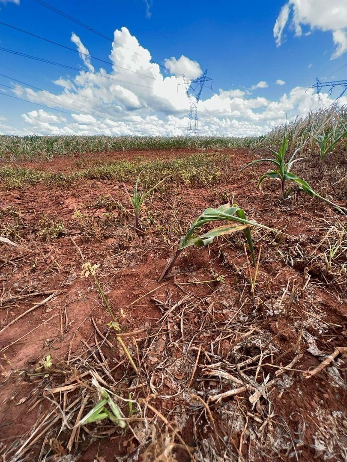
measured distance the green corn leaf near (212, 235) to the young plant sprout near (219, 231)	2.6 centimetres
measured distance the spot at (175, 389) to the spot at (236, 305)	29.9 centimetres
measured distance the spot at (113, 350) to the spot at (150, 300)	19.4 centimetres
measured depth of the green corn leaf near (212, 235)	66.9 centimetres
